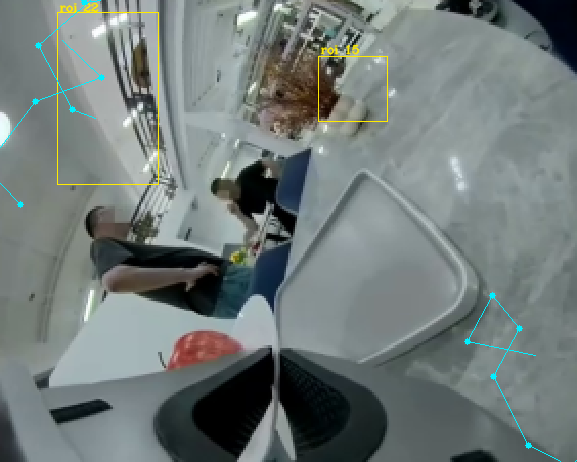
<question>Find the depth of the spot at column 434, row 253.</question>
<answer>0.156 m</answer>
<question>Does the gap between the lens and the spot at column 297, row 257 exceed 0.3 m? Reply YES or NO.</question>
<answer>YES</answer>
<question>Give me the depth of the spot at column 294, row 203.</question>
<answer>0.715 m</answer>
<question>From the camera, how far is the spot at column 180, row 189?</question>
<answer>4.416 m</answer>
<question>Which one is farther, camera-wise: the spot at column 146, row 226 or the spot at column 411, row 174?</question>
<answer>the spot at column 146, row 226</answer>
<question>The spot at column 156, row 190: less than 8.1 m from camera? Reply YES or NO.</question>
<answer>YES</answer>
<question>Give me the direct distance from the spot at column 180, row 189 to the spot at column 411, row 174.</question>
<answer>5.263 m</answer>
